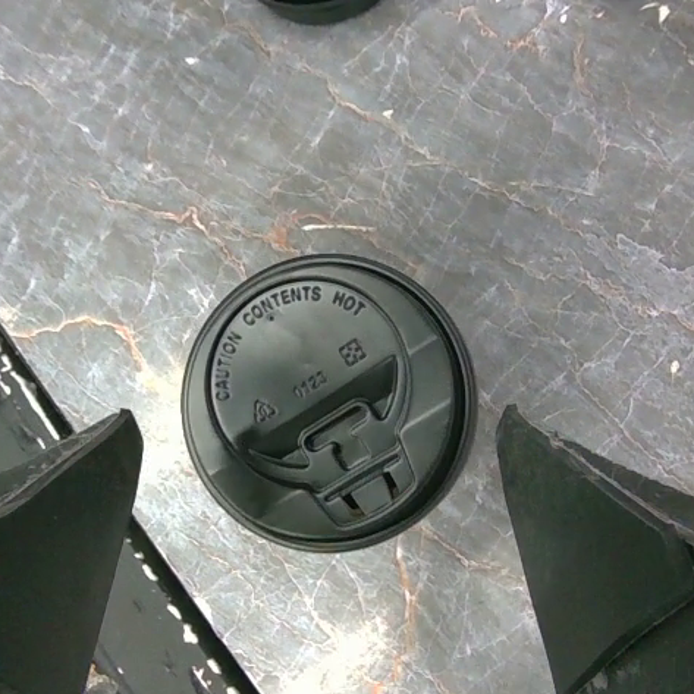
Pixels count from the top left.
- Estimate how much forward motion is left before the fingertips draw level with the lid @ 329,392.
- Around 0.025 m forward.
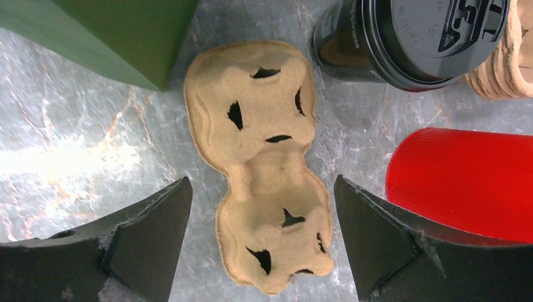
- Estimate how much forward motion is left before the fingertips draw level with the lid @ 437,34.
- Around 0.059 m forward.
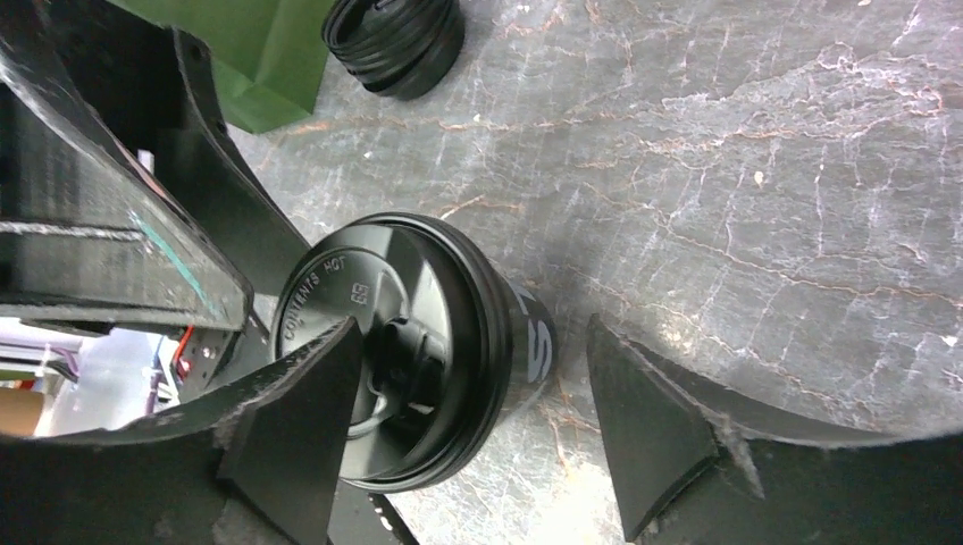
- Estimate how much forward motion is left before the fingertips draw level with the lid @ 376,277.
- Around 0.013 m forward.
